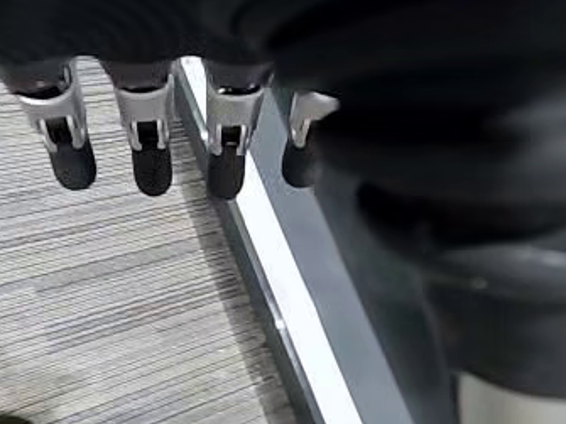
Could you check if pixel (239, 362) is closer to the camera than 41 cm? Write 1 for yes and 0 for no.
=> 0
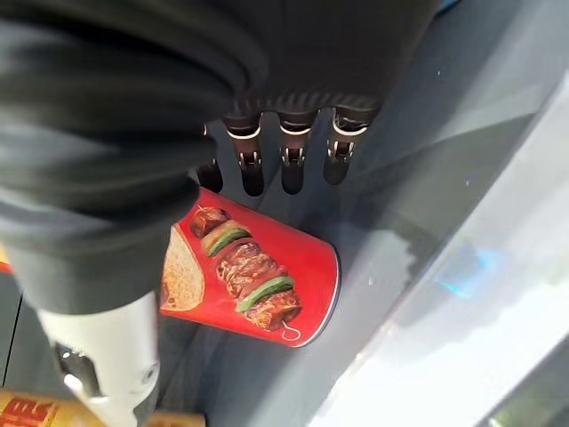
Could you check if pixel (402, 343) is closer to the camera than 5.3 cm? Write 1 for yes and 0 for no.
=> 0
